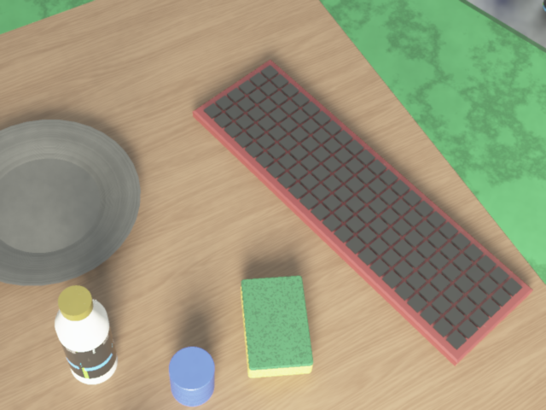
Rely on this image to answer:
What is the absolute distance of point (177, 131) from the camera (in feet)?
3.532

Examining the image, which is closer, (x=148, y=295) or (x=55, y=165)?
(x=148, y=295)

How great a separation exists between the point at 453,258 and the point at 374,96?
0.249 m

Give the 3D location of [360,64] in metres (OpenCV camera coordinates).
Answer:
(0.114, -0.184, 1.150)

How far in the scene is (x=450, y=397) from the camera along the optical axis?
92.1 cm

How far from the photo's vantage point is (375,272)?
0.973 m

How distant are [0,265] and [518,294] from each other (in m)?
0.569

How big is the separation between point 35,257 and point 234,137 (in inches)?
10.72

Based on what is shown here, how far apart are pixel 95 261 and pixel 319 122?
0.321 m

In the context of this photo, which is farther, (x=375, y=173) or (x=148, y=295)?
(x=375, y=173)

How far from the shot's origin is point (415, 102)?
2.222 metres

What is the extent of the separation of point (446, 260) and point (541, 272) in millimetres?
1088

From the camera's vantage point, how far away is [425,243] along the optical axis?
0.996m

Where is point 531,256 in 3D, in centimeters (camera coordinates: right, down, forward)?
(59.1, 11.8, 201.0)

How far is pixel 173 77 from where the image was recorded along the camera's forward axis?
1120 millimetres

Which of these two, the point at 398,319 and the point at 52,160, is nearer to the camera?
the point at 398,319

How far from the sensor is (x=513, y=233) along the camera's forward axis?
203.9 centimetres

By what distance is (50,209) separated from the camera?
1005 millimetres

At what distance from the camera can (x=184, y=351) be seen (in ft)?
2.877

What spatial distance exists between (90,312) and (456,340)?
39.1 cm

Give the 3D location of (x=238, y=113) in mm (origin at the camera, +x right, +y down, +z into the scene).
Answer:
(-42, -112, 1076)
